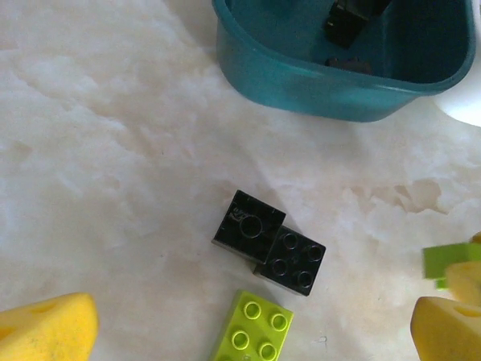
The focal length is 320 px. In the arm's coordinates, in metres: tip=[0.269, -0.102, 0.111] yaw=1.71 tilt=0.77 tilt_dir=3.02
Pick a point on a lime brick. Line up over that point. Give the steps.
Lime brick: pixel (249, 338)
Spot straight below the gripper: (212, 299)
Error right in the picture ~ 0.019 m
Error up in the picture ~ -0.019 m
Picture right, in the arm's axes = (cos(yaw), sin(yaw)) = (cos(1.71), sin(1.71)) = (-0.139, 0.990)
Picture up, in the arm's axes = (-sin(yaw), cos(yaw)) = (-0.990, -0.139)
Move = error right * picture right + error up * picture up = 0.019 * (-0.139, 0.990) + (-0.019) * (-0.990, -0.139) = (0.016, 0.021) m
New position = tip + move = (0.269, -0.102) + (0.016, 0.021) = (0.285, -0.081) m
Distance to move = sqrt(0.016**2 + 0.021**2) = 0.026 m
Lined up before the move (within 0.02 m)? 0.026 >= 0.02, so no
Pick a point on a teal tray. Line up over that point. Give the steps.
Teal tray: pixel (321, 85)
Spot straight below the gripper: (212, 299)
Error right in the picture ~ 0.049 m
Error up in the picture ~ 0.115 m
Picture right, in the arm's axes = (cos(yaw), sin(yaw)) = (cos(1.71), sin(1.71)) = (-0.139, 0.990)
Picture up, in the arm's axes = (-sin(yaw), cos(yaw)) = (-0.990, -0.139)
Move = error right * picture right + error up * picture up = 0.049 * (-0.139, 0.990) + 0.115 * (-0.990, -0.139) = (-0.121, 0.033) m
New position = tip + move = (0.269, -0.102) + (-0.121, 0.033) = (0.148, -0.069) m
Distance to move = sqrt((-0.121)**2 + 0.033**2) = 0.125 m
Lined up before the move (within 0.02 m)? 0.125 >= 0.02, so no
